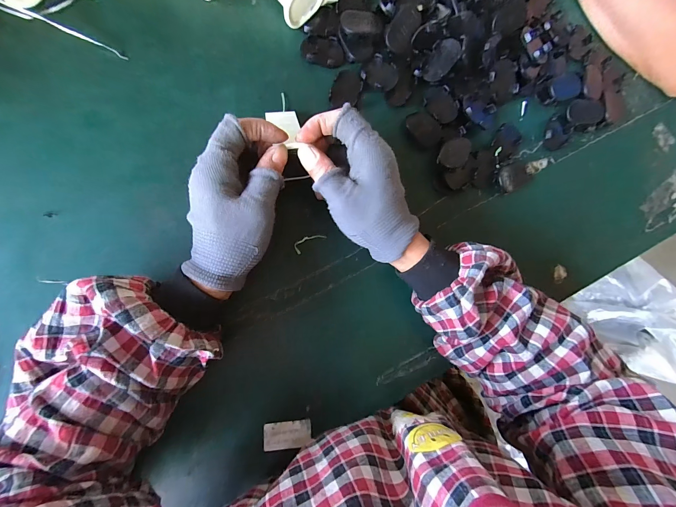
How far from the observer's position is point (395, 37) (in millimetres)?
299

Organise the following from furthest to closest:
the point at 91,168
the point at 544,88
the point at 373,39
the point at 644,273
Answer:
1. the point at 644,273
2. the point at 544,88
3. the point at 373,39
4. the point at 91,168

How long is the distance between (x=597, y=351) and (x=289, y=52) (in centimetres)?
41.0

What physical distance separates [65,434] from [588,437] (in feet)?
1.164

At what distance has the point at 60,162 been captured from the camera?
261mm

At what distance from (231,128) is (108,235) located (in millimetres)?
160

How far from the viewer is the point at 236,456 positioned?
0.268 metres

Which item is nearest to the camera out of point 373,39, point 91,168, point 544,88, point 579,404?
point 579,404

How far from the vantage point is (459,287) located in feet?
0.768

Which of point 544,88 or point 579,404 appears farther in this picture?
point 544,88

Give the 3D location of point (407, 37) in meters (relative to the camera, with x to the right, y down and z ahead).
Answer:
(0.072, -0.224, 0.300)

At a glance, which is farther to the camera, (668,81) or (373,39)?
(668,81)

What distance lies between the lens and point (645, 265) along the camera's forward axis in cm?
71.1

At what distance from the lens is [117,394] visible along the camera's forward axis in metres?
0.197

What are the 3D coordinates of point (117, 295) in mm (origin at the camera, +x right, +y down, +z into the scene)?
(-144, 27, 188)

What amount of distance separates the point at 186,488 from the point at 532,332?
0.333m

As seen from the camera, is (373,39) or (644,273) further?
(644,273)

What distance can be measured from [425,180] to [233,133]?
20.5 cm

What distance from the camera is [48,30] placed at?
0.846ft

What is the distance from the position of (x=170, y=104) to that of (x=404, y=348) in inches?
13.35

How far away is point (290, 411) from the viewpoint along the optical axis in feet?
0.915

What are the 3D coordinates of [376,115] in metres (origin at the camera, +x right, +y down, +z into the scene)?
(0.042, -0.151, 0.317)

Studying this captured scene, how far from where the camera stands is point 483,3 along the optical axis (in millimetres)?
312
